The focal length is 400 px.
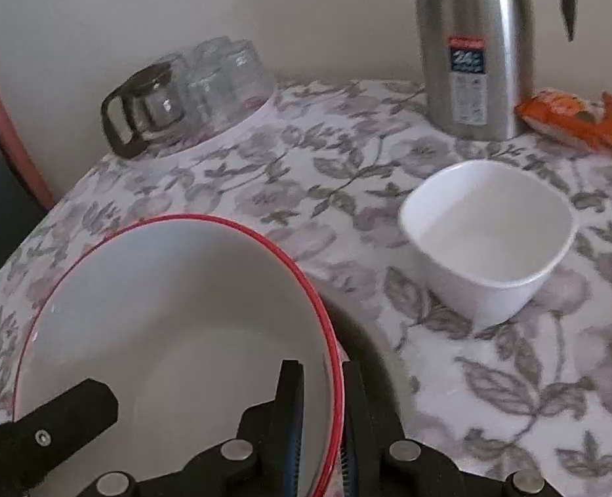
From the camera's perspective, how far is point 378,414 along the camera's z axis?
0.289ft

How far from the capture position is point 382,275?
305mm

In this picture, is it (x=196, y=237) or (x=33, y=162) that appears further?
(x=33, y=162)

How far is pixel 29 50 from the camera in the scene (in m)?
0.841

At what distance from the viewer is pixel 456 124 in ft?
1.317

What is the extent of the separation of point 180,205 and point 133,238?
0.321m

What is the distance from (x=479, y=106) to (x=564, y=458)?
334 millimetres

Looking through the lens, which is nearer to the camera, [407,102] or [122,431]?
[122,431]

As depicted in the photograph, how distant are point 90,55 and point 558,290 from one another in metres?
1.004

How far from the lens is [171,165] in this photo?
522mm

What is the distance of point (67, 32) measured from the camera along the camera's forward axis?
0.750 meters

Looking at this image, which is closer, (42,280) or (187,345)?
(187,345)

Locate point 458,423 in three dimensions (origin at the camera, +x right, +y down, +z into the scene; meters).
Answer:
(0.090, 0.103, 0.212)

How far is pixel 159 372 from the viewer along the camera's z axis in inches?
6.31

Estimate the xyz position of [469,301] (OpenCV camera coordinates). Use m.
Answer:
(0.102, 0.033, 0.234)

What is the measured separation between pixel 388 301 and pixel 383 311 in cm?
1.0

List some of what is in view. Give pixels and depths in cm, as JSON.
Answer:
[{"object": "metal tray", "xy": [372, 349], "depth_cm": 19.2}, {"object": "orange packet", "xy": [582, 119], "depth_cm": 33.3}, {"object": "square white bowl", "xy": [490, 237], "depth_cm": 29.9}, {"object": "steel thermos jug", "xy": [477, 21], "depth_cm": 31.6}]

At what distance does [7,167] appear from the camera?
3.644 feet
